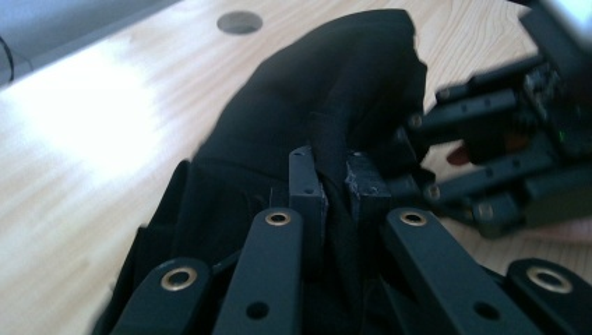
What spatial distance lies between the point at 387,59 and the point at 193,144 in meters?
0.147

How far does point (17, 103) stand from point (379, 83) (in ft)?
0.930

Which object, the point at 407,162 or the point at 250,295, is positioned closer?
the point at 250,295

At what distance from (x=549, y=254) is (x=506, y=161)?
0.102 meters

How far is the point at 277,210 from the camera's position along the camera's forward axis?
82 millimetres

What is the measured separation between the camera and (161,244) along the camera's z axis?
148mm

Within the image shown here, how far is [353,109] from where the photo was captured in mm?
152

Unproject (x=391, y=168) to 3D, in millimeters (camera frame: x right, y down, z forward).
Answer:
(53, 0, 168)

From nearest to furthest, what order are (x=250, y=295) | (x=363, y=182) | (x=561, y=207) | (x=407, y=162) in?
(x=250, y=295)
(x=363, y=182)
(x=561, y=207)
(x=407, y=162)

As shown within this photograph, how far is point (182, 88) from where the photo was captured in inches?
10.34

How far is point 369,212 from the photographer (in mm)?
87

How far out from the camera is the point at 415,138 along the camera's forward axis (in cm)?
17.0

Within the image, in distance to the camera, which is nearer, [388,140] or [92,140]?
[388,140]

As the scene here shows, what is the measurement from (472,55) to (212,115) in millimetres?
267

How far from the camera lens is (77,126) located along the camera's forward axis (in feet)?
0.766

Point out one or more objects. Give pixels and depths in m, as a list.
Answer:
- garment [314, 90]: 0.174 m

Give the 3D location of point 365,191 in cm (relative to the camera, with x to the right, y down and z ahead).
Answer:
(2.0, 0.7, 8.8)

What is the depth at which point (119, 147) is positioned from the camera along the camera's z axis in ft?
0.731
